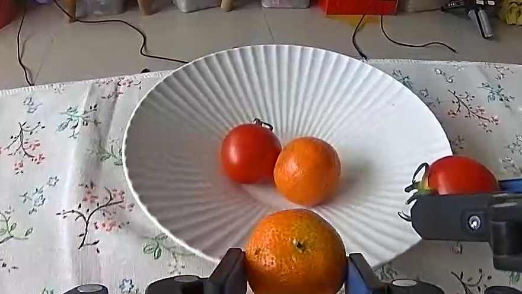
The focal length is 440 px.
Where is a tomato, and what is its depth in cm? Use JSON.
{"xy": [250, 148], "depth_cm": 27.2}
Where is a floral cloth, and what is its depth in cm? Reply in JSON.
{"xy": [9, 204], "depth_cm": 25.9}
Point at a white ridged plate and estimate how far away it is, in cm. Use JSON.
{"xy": [309, 92], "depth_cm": 33.7}
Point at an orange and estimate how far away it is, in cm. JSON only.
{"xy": [296, 261], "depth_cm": 13.8}
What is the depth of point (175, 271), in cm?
24.2
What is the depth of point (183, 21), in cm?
111.1
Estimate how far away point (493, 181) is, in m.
0.180
